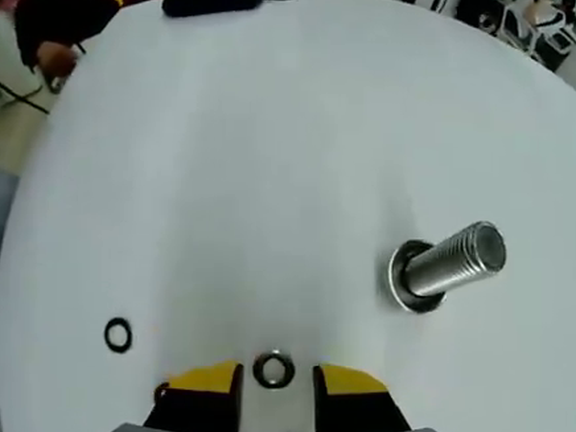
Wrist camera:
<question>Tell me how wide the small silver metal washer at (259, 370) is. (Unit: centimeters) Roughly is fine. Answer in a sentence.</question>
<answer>The width across the small silver metal washer at (259, 370) works out to 2 cm.</answer>
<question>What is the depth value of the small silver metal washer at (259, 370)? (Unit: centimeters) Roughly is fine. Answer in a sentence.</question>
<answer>The small silver metal washer at (259, 370) is at a depth of 12 cm.</answer>
